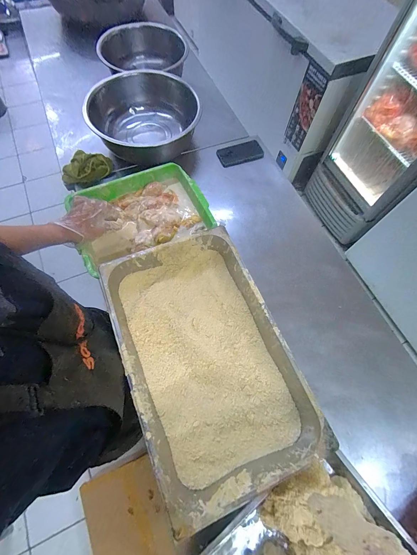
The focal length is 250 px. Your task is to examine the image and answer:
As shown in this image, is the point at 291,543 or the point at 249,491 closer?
the point at 249,491

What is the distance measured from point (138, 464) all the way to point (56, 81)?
1.80 meters

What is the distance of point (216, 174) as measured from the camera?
3.001 feet

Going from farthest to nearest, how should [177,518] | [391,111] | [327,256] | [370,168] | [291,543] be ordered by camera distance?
[370,168], [391,111], [327,256], [291,543], [177,518]

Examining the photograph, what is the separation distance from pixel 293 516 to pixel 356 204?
159.7 centimetres

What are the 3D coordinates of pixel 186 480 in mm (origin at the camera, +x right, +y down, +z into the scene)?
(-44, 406, 507)

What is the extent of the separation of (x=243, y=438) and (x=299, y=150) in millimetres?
1730

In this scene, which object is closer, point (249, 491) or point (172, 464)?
point (249, 491)

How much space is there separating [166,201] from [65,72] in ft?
3.47

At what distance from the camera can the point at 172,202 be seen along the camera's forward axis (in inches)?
30.04

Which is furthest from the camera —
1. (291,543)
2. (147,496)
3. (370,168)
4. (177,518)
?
(370,168)

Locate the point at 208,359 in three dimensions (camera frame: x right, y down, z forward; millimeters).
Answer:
(0, 196, 608)

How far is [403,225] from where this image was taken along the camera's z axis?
129.7 centimetres

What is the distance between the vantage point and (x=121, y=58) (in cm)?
108.2

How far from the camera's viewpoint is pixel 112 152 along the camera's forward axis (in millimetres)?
880

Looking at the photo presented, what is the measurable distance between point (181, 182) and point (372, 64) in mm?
1238

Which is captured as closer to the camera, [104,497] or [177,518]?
[177,518]

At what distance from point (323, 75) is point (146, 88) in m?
0.98

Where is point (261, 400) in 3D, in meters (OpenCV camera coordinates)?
(0.120, 0.278, 0.572)

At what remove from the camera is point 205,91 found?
1.13 meters

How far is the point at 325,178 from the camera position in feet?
5.48

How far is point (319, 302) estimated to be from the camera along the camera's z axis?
73.3 cm

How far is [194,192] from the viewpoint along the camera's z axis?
722 mm
